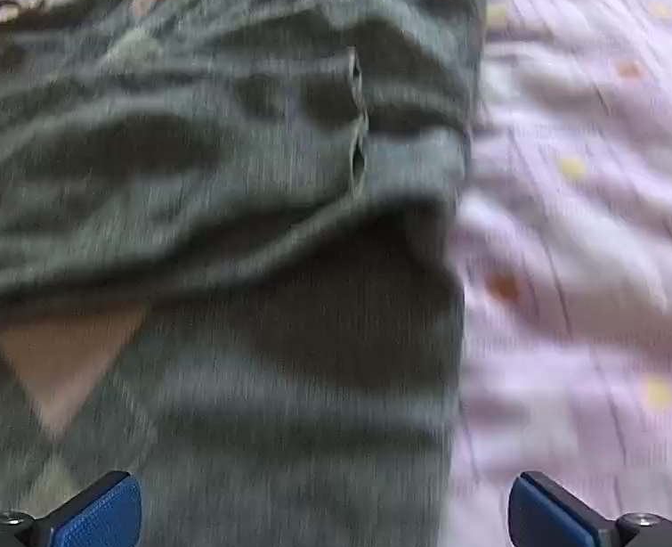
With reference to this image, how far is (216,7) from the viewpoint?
0.947 feet

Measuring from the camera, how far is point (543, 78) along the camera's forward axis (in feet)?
0.81

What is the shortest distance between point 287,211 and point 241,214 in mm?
15

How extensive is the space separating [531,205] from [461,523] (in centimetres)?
10.8

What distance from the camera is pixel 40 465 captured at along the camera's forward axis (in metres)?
0.20

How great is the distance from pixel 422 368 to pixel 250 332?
2.16 inches

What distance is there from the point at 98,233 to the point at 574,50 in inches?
7.85

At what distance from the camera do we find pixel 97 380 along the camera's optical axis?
0.21 m

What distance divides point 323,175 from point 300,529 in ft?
0.38

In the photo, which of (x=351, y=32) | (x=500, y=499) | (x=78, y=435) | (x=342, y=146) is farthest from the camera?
(x=351, y=32)

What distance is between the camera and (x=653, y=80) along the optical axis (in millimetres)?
240

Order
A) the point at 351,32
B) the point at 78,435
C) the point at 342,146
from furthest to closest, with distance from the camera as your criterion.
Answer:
the point at 351,32 > the point at 342,146 > the point at 78,435

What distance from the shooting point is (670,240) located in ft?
0.68

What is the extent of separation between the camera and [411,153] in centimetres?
22.6

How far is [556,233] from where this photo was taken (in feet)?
0.70

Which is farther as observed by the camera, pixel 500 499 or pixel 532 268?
pixel 532 268

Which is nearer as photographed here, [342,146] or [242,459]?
[242,459]

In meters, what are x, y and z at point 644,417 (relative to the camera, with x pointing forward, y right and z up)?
(0.183, 0.094, -0.042)

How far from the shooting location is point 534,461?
7.17 inches

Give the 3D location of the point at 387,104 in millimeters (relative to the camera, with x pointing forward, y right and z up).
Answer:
(238, 19, 62)

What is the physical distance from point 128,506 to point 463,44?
0.20 meters

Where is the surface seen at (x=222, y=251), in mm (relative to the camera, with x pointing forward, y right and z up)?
(217, -37, 7)

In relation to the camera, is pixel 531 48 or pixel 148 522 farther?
pixel 531 48
